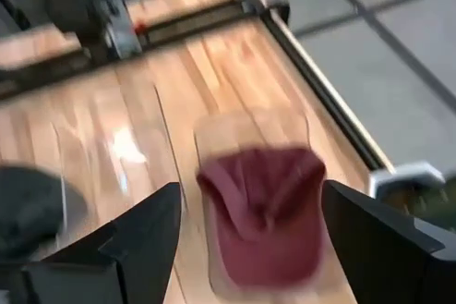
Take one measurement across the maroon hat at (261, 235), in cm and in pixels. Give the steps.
Actual size ≈ 20.1 cm
Edges: (261, 149), (261, 285)
Size in pixels = 285 - 149 = 136 px
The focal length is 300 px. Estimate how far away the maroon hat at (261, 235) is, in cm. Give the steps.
Depth = focal length × actual size / size in pixels = 300 × 20.1 / 136 = 44.3 cm
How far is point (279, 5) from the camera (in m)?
0.687
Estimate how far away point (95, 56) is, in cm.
63.5
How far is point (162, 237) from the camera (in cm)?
8.4
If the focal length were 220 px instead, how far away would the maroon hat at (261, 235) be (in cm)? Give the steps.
Depth = focal length × actual size / size in pixels = 220 × 20.1 / 136 = 32.5 cm
